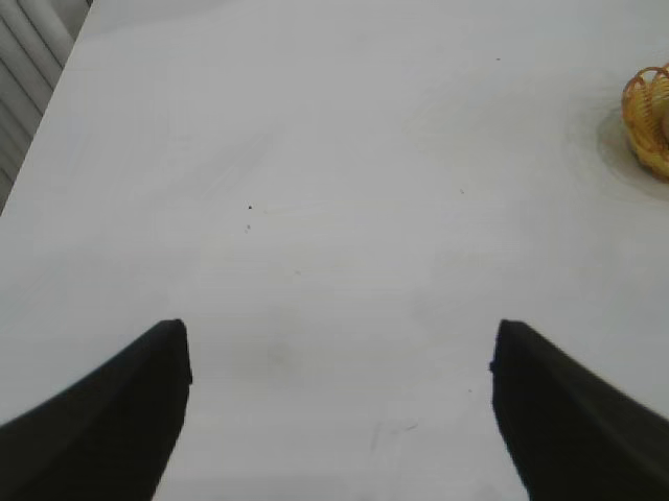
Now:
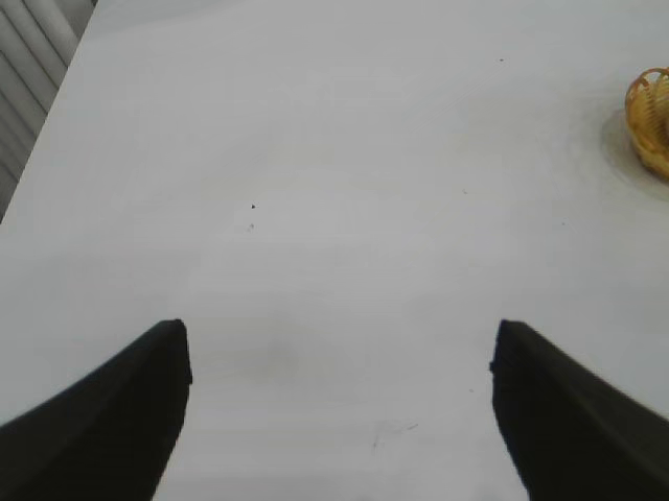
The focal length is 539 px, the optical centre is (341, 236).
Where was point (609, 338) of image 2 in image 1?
[609, 336]
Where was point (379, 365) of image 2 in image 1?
[379, 365]
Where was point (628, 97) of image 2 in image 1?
[625, 96]
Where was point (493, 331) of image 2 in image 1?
[494, 331]
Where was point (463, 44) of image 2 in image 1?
[460, 43]
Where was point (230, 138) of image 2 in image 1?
[227, 138]
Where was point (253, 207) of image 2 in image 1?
[250, 207]
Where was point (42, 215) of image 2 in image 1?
[38, 216]
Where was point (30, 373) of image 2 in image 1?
[27, 375]
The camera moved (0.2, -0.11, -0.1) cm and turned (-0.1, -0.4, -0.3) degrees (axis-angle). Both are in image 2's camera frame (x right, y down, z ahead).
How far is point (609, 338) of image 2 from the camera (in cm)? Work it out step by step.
Match in image 1: (609, 336)
Lens distortion: small
Without the rotation = (609, 336) rotated by (0.1, 0.4, 0.3) degrees = (613, 337)
Parallax in x = 613 - 609 = 4 px, too small to triangulate
Depth by eye: about 36.4 cm
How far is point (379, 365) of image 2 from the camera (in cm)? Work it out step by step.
Match in image 1: (379, 365)
Lens distortion: small
Without the rotation = (379, 365) rotated by (0.1, 0.4, 0.3) degrees = (382, 364)
Parallax in x = 382 - 379 = 3 px, too small to triangulate
Depth by eye: about 35.8 cm
